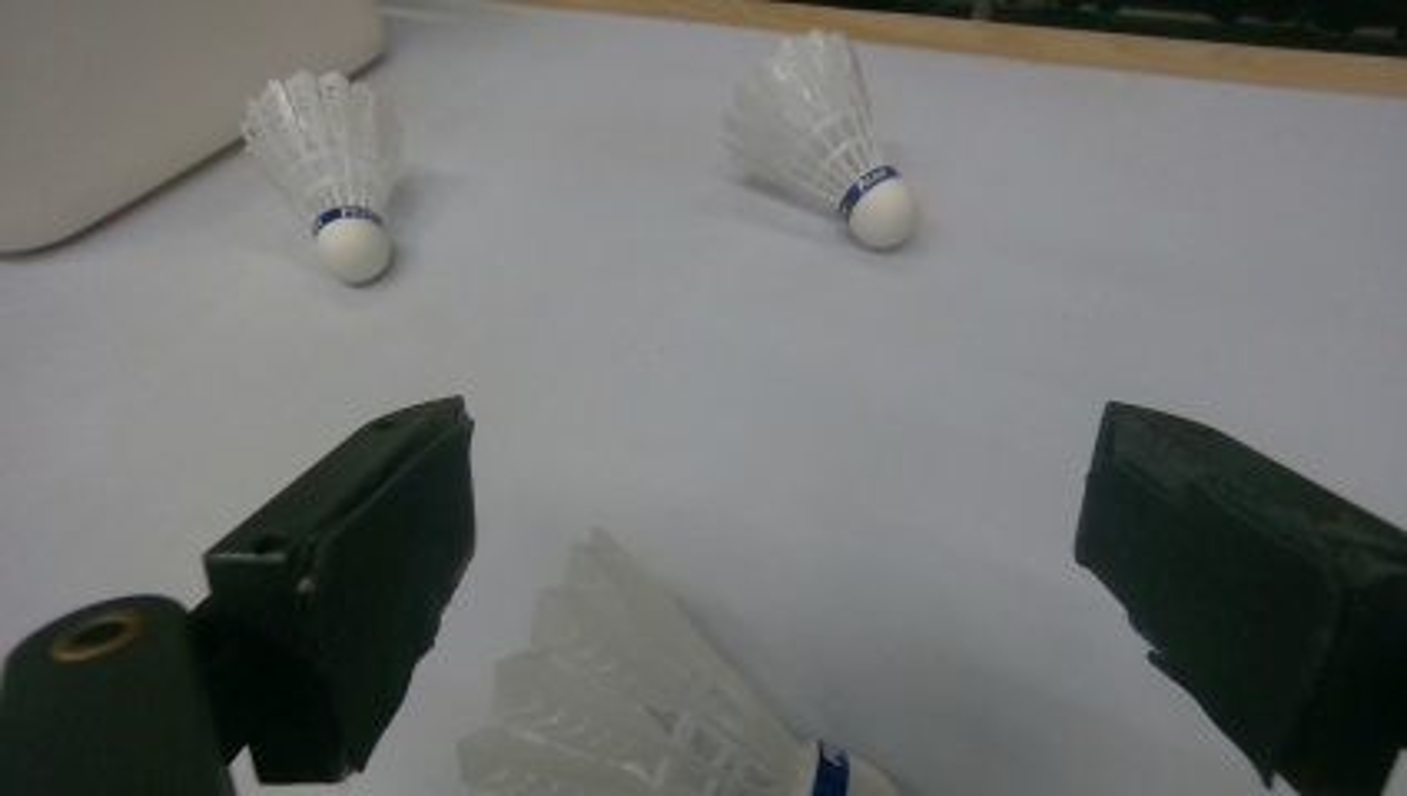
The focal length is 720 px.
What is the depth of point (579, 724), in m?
0.12
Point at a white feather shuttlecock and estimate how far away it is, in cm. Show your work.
Pixel: (798, 124)
Endpoints: (757, 176), (871, 129)
Apparent span = sqrt((871 - 757)**2 + (176 - 129)**2) = 123 px
True span ~ 4.8 cm
Distance from the camera = focal length * true span / apparent span = 720 * 4.8 / 123 = 28.1 cm
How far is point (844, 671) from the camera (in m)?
0.17
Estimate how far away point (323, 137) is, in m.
0.28
